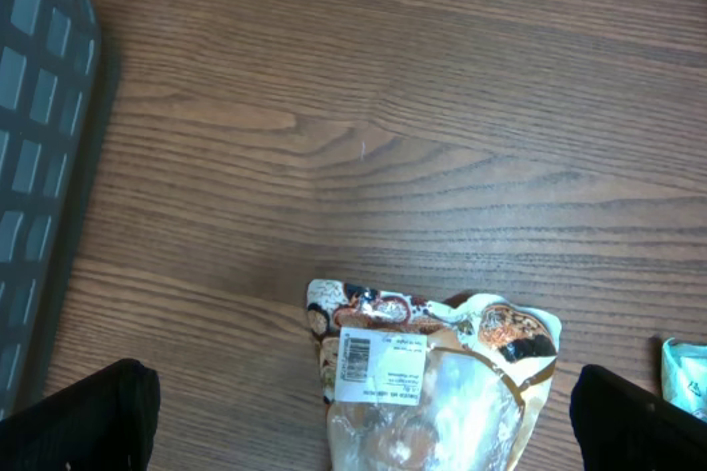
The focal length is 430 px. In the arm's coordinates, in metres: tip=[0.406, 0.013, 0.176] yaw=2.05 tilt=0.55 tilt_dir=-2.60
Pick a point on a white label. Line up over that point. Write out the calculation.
White label: pixel (382, 356)
Spot straight below the gripper: (368, 315)
Error right in the image ≈ 0.008 m
Error up in the image ≈ -0.022 m
Image right, in the arm's axes = (cos(yaw), sin(yaw)) = (cos(2.05), sin(2.05)) = (-0.461, 0.887)
Image up, in the arm's axes = (-sin(yaw), cos(yaw)) = (-0.887, -0.461)
Move = error right × image right + error up × image up = 0.008 × (-0.461, 0.887) + (-0.022) × (-0.887, -0.461) = (0.016, 0.017) m
Target = tip + move = (0.406, 0.013) + (0.016, 0.017) = (0.422, 0.030) m
Length of the move = √(0.016² + 0.017²) = 0.023 m
Lined up to begin with (within 0.02 m)? 0.023 ≥ 0.02, so no
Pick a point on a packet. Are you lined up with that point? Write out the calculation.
Packet: pixel (435, 370)
Spot straight below the gripper: (368, 315)
Error right in the image ≈ 0.038 m
Error up in the image ≈ -0.030 m
Image right, in the arm's axes = (cos(yaw), sin(yaw)) = (cos(2.05), sin(2.05)) = (-0.461, 0.887)
Image up, in the arm's axes = (-sin(yaw), cos(yaw)) = (-0.887, -0.461)
Move = error right × image right + error up × image up = 0.038 × (-0.461, 0.887) + (-0.030) × (-0.887, -0.461) = (0.009, 0.048) m
Target = tip + move = (0.406, 0.013) + (0.009, 0.048) = (0.415, 0.061) m
Length of the move = √(0.009² + 0.048²) = 0.049 m
Lined up (within 0.02 m)? 0.049 ≥ 0.02, so no
